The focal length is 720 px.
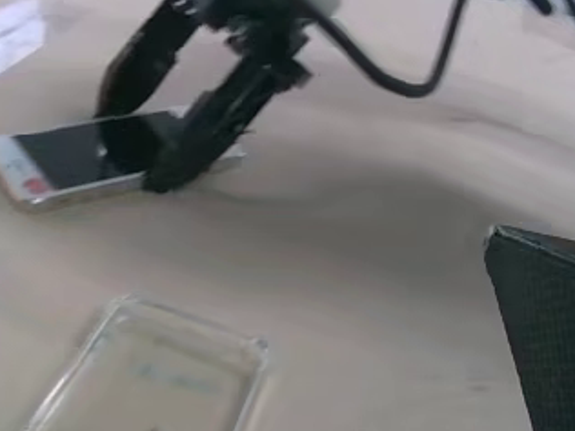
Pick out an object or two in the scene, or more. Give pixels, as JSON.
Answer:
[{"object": "beige table", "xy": [446, 330]}]

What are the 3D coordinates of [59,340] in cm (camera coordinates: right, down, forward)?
(-7.7, 4.3, 23.3)

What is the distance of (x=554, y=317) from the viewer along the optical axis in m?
0.09

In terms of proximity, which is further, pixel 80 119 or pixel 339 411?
pixel 80 119

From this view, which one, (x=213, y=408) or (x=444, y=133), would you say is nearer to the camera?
(x=213, y=408)

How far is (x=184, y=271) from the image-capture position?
27.6 cm

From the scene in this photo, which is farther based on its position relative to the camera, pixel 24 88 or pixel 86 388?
pixel 24 88

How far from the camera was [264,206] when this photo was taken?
0.32 metres

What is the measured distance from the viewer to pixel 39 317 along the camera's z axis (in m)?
0.24

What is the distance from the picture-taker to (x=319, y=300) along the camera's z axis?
27.7cm

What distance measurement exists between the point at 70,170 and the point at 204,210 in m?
0.06

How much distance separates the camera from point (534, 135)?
1.447 feet

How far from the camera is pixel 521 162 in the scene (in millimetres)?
409

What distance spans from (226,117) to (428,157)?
0.13 metres

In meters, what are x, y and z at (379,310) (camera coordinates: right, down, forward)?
(0.034, 0.036, 0.280)

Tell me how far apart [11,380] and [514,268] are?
0.17m

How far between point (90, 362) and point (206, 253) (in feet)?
0.25

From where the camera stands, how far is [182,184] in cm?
32.1
